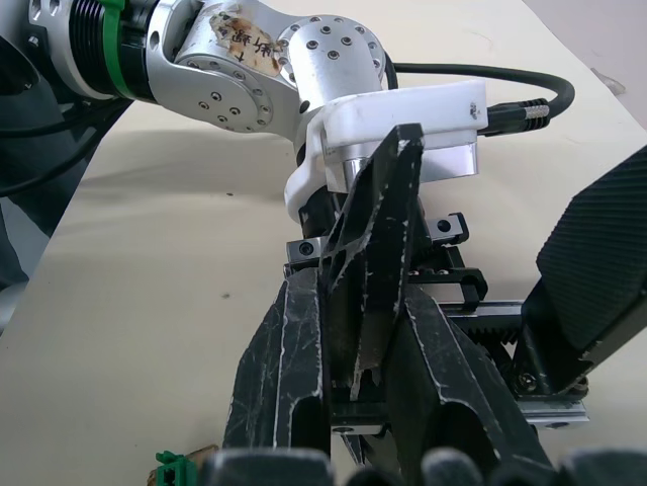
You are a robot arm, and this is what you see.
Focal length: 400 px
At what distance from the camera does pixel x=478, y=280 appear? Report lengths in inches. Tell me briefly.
In this image, the depth of pixel x=478, y=280 is roughly 4.8 inches.

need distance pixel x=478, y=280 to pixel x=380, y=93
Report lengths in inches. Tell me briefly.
The distance from pixel x=478, y=280 to pixel x=380, y=93 is 2.5 inches.

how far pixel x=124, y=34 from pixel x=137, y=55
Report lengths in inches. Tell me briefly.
The Euclidean distance from pixel x=124, y=34 to pixel x=137, y=55 measures 0.4 inches.

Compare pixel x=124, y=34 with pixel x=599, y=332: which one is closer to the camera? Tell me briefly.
Between pixel x=124, y=34 and pixel x=599, y=332, the one closer to the camera is pixel x=599, y=332.

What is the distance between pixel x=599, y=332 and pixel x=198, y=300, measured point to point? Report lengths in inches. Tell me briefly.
The estimated distance from pixel x=198, y=300 to pixel x=599, y=332 is 6.6 inches.

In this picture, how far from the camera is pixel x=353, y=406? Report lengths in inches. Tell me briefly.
In camera coordinates, pixel x=353, y=406 has a depth of 3.6 inches.

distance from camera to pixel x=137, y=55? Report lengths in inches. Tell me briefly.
Relative to the camera, pixel x=137, y=55 sits at a depth of 7.7 inches.

